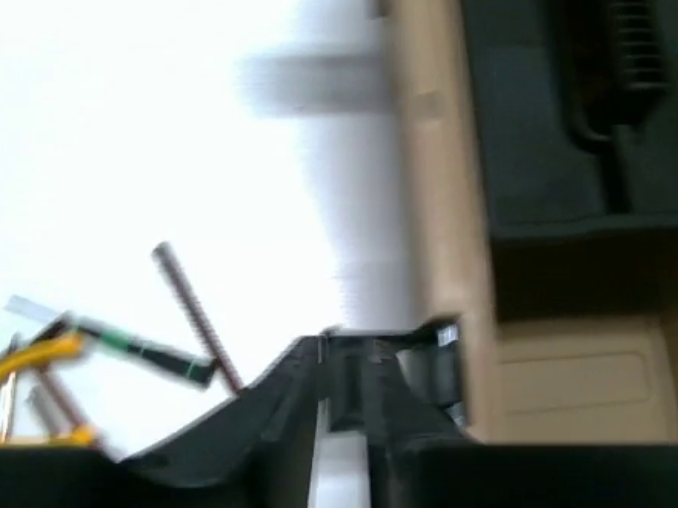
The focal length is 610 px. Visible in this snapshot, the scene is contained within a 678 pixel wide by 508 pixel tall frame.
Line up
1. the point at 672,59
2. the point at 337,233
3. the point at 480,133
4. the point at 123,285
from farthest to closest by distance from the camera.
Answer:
the point at 337,233
the point at 123,285
the point at 672,59
the point at 480,133

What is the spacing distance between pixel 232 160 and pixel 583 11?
25.8 cm

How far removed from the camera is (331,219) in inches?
18.03

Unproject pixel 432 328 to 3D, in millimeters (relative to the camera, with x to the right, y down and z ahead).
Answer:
(45, 36, 287)

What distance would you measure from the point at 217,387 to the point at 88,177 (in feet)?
0.587

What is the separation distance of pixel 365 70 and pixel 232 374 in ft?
0.861

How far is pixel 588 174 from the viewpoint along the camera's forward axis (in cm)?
35.0

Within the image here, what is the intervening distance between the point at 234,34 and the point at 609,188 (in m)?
0.312

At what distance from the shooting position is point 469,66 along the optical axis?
1.176 feet

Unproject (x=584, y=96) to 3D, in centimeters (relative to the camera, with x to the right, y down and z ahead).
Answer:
(14.1, -9.0, 34.4)

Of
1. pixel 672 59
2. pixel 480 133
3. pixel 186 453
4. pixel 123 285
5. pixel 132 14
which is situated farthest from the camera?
pixel 132 14

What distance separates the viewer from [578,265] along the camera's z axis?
46.6 centimetres

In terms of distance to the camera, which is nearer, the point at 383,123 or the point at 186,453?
the point at 186,453

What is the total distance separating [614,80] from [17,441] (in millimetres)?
421

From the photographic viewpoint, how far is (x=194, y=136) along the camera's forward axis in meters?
0.464

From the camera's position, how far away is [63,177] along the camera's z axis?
1.457 ft

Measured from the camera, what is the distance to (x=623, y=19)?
32.2 cm

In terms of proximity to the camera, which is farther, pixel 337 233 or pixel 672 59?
pixel 337 233

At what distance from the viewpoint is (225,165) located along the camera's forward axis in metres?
0.460

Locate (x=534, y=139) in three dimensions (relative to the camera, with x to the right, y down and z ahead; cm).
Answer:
(11.4, -6.7, 35.2)

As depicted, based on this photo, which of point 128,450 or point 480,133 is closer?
point 480,133

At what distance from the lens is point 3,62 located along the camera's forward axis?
1.523 ft

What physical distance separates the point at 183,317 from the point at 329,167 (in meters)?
0.157
